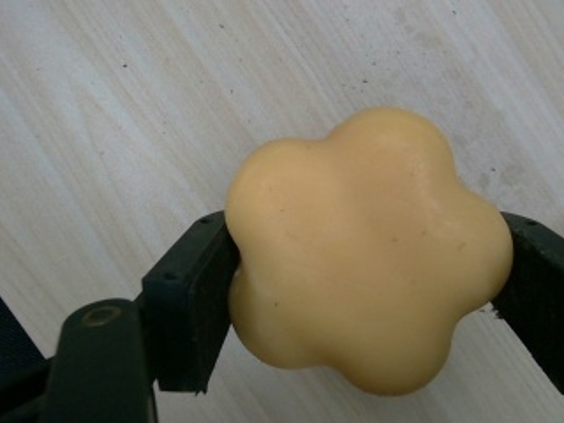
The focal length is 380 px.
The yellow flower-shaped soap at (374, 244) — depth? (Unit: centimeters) 7 cm
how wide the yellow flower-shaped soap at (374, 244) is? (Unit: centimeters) 6 cm
